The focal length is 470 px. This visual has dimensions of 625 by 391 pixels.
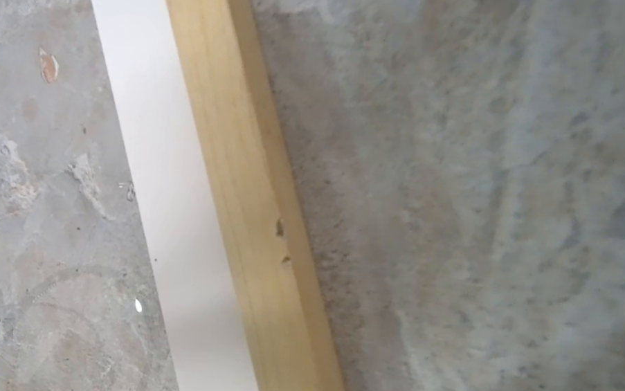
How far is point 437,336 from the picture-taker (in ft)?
0.357

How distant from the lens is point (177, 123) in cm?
13.2

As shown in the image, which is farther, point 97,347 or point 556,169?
point 97,347

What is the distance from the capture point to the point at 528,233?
10.6 centimetres

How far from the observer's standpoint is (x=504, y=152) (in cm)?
10.8

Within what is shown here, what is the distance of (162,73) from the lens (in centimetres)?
13.5

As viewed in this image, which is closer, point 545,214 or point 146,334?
point 545,214

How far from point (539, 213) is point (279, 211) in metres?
0.049

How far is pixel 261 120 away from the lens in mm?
117

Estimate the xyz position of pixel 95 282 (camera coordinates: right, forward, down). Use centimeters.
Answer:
(-7.1, 14.0, 2.6)

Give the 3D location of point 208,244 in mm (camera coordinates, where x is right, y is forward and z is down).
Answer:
(-29, 127, 13)

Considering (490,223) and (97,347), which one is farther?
(97,347)

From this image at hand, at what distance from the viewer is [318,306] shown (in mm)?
114

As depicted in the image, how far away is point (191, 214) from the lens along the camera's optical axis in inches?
5.09

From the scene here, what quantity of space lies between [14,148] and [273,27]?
0.345 ft

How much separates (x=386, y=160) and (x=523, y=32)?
0.030 m

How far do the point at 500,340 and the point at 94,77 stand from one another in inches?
5.08

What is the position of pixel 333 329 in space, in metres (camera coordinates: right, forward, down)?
(0.004, 0.115, 0.031)

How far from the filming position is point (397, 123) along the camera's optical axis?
0.376 feet

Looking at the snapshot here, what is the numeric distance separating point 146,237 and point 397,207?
7.1cm

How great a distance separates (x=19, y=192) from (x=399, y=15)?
0.133 m
